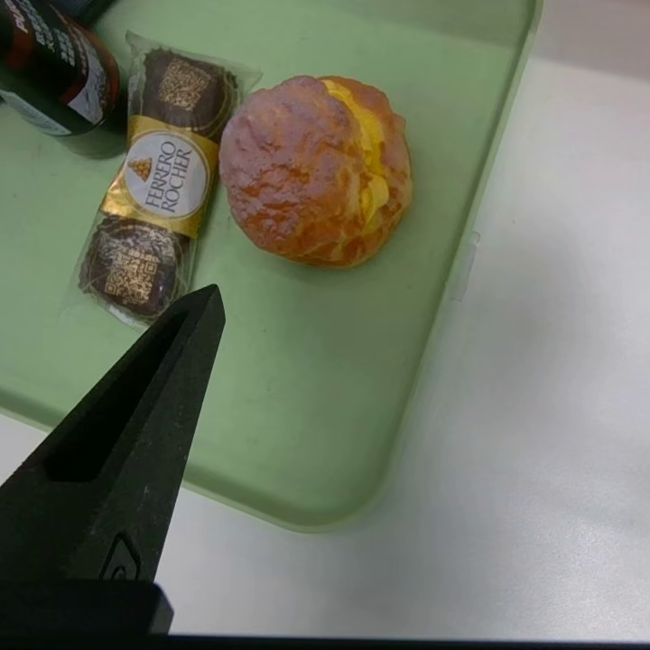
the snack seen at x=314, y=150 width, estimated (centimeters)	7.2
the snack seen at x=314, y=150 distance from lens (centimeters)	20.6
